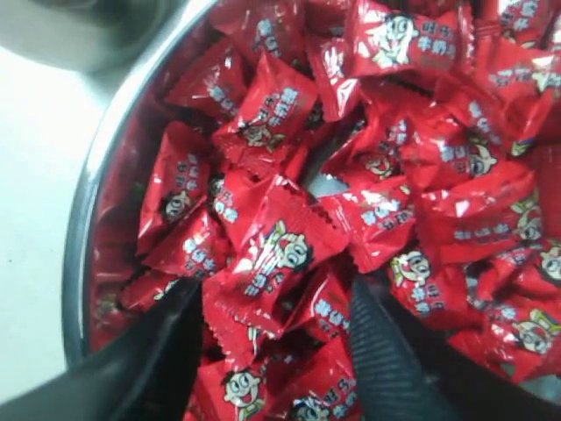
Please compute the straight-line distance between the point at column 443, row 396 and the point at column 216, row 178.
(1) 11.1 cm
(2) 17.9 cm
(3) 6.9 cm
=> 1
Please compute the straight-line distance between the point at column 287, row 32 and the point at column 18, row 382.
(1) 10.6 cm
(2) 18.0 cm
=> 2
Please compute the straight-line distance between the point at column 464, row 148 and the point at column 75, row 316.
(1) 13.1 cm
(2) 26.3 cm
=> 1
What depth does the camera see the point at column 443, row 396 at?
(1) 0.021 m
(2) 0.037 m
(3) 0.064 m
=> 3
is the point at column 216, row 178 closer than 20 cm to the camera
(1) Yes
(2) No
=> 1
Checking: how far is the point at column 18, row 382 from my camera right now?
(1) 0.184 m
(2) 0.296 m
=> 1
